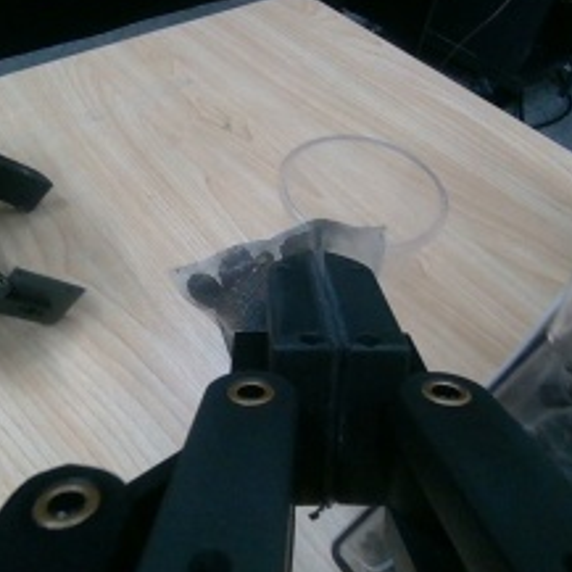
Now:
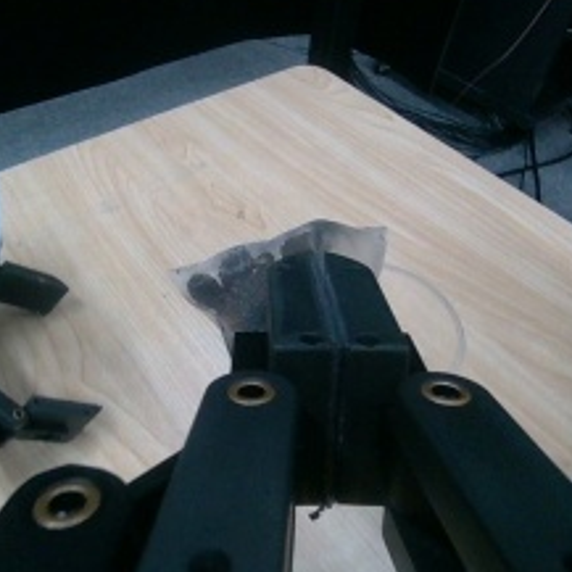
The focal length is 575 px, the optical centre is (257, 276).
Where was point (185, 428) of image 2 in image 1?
[170, 315]
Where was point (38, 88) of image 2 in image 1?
[21, 38]
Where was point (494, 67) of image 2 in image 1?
[484, 28]
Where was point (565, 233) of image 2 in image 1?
[550, 151]
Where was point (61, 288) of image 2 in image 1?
[46, 183]
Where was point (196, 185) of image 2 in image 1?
[182, 99]
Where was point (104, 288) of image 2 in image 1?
[88, 189]
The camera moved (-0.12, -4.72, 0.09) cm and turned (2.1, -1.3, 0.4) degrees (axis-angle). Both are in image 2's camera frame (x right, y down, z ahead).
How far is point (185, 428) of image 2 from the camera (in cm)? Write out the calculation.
Match in image 1: (170, 315)
Lens distortion: small
With the camera's turn undone = (170, 315) rotated by (-2.1, 1.3, -0.4) degrees = (183, 337)
Parallax in y = 337 - 428 = -91 px
Pixels from centre = 337 - 276 = 61 px
Depth = (focal length * move down - pixels from centre * move ahead) / parallax = (575 * (-4.72) - 61 * 0.09) / (-91) = (-2714 - 5.49) / (-91) = -2719.49 / (-91) = 29.9 cm
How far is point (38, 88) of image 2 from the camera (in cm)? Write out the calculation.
Match in image 1: (21, 38)
Lens distortion: small
With the camera's turn undone = (21, 38) rotated by (-2.1, 1.3, -0.4) degrees = (38, 66)
Parallax in y = 66 - 88 = -22 px
Pixels from centre = 66 - 276 = -210 px
Depth = (focal length * move down - pixels from centre * move ahead) / parallax = (575 * (-4.72) - (-210) * 0.09) / (-22) = (-2714 - (-18.9)) / (-22) = -2695.1 / (-22) = 122.5 cm
